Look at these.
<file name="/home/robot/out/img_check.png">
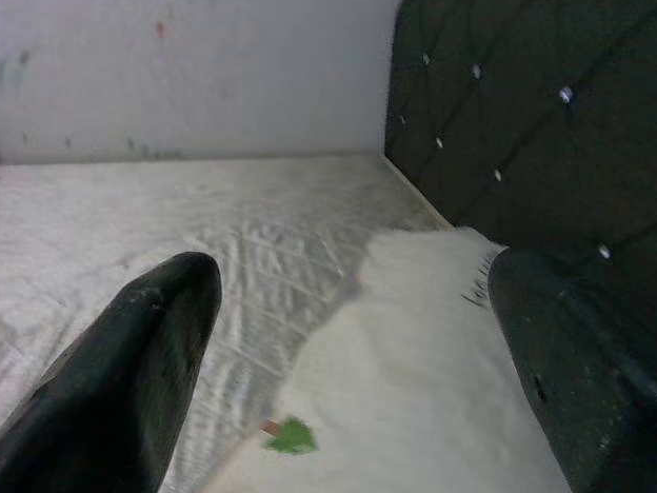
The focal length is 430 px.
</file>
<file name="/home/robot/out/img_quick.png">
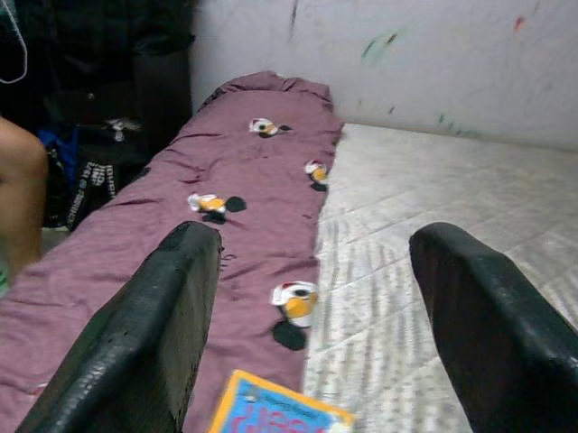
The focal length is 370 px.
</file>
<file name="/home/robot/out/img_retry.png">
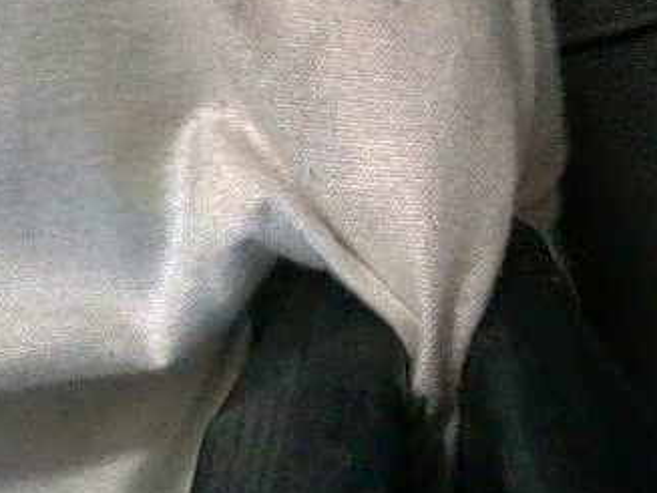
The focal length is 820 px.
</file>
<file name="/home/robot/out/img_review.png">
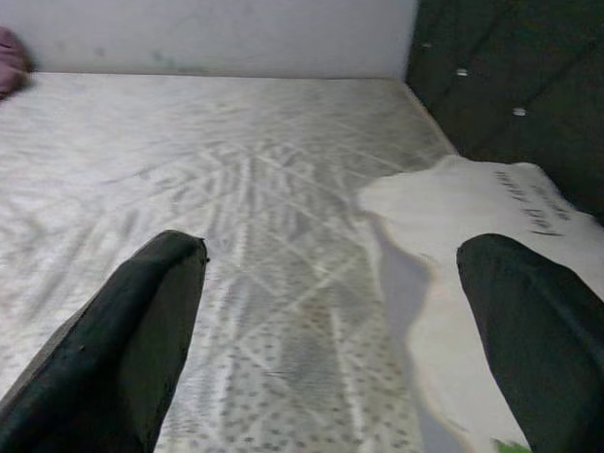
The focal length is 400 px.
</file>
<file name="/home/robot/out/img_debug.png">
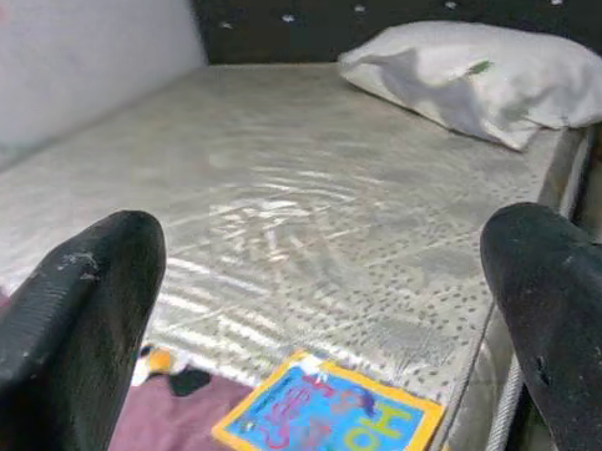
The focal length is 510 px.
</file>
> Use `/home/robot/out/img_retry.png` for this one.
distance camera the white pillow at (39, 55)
0.070m
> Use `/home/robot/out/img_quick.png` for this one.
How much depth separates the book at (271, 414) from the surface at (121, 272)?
0.175m
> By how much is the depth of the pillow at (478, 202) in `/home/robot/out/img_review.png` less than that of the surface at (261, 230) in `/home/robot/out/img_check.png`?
0.446m
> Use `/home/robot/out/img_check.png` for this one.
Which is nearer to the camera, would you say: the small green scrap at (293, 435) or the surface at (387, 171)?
The small green scrap at (293, 435)
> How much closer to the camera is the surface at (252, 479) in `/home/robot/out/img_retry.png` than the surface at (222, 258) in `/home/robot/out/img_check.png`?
0.797m
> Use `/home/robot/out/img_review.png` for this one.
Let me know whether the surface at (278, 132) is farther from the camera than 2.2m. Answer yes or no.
No
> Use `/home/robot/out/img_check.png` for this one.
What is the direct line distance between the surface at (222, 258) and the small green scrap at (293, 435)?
0.538m
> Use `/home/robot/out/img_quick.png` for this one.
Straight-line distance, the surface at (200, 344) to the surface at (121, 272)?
0.566m
